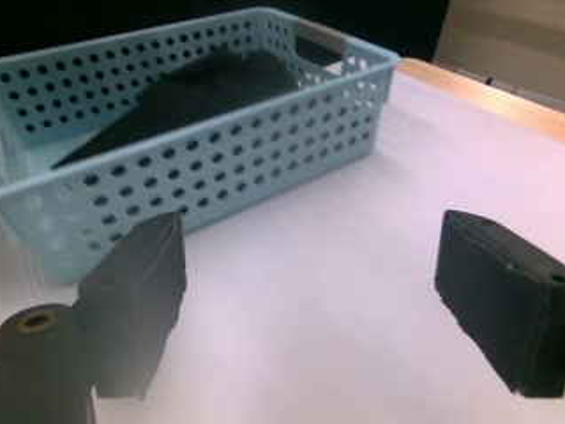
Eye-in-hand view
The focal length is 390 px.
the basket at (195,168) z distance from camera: 9.7 in
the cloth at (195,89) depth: 15.2 in
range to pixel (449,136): 14.2 in
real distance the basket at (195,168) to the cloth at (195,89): 6.7 in
